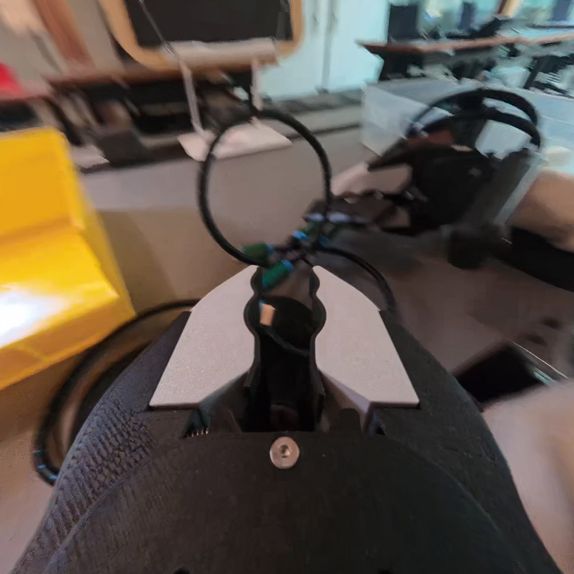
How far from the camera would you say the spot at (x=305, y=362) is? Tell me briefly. Roughly 178 millimeters.
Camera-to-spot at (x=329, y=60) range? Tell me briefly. 4200 millimeters, roughly.
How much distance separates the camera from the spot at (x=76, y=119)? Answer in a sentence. The camera is 2983 millimeters from the spot at (x=76, y=119).
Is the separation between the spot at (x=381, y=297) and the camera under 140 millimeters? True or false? False
